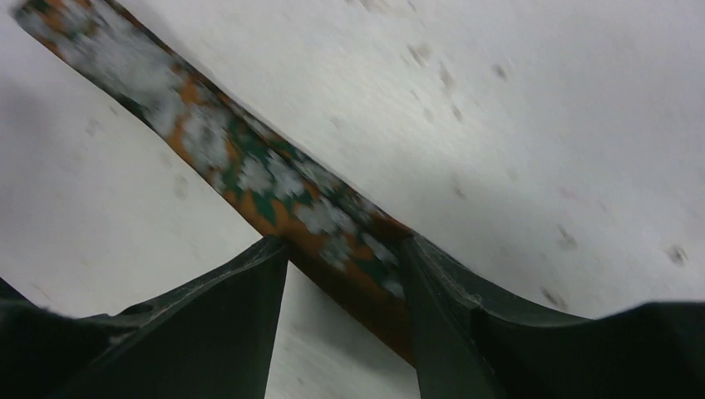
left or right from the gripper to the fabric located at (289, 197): left
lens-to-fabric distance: 16 cm
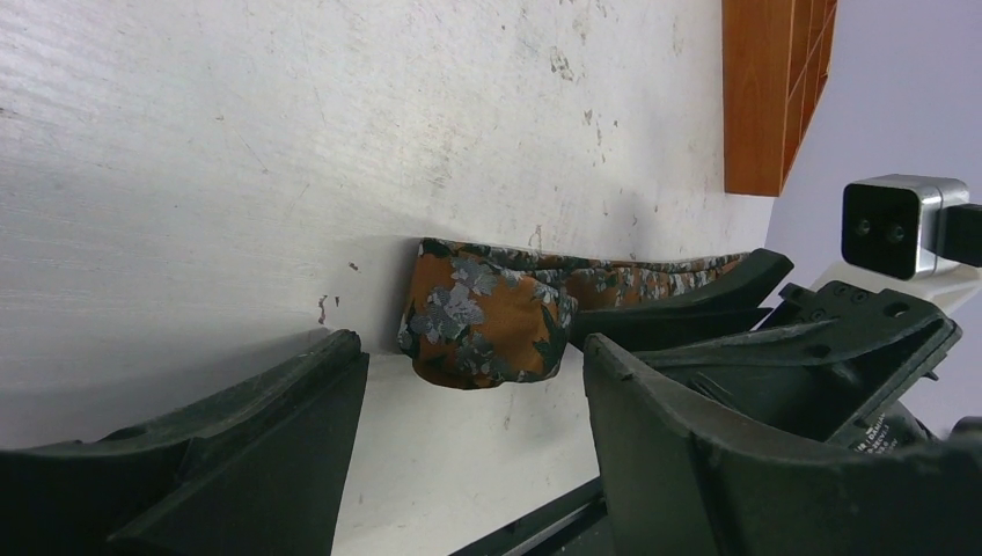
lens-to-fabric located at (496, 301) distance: 15 cm
